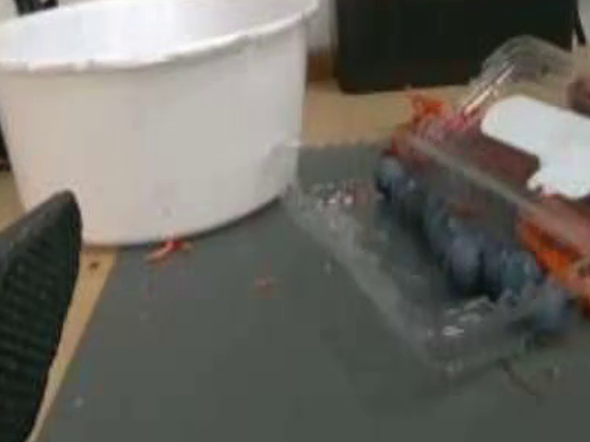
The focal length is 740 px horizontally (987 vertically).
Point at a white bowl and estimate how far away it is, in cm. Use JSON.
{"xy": [152, 105], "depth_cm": 40.4}
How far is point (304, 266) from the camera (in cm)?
40.3
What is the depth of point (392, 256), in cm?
40.3
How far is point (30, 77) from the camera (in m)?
0.405
